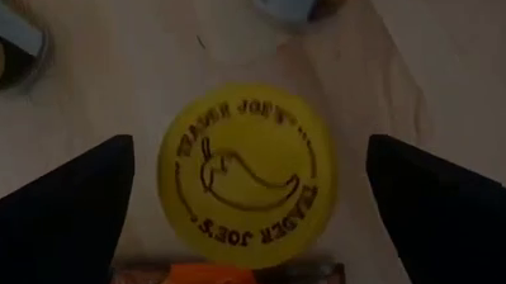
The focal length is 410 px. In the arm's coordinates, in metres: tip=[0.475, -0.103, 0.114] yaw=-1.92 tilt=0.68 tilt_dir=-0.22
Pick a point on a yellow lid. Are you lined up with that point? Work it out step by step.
Yellow lid: pixel (247, 180)
Where the gripper would land if lowered vertically: (256, 155)
Error right in the picture ≈ -0.002 m
Error up in the picture ≈ -0.007 m
Picture right, in the arm's axes = (cos(yaw), sin(yaw)) = (cos(-1.92), sin(-1.92)) = (-0.342, -0.940)
Picture up, in the arm's axes = (-sin(yaw), cos(yaw)) = (0.940, -0.342)
Move = error right · picture right + error up · picture up = -0.002 · (-0.342, -0.940) + (-0.007) · (0.940, -0.342) = (-0.006, 0.004) m
Target = tip + move = (0.475, -0.103) + (-0.006, 0.004) = (0.469, -0.099) m
Distance to move = √((-0.006)² + 0.004²) = 0.007 m
Lined up (within 0.02 m)? 0.007 < 0.02, so yes
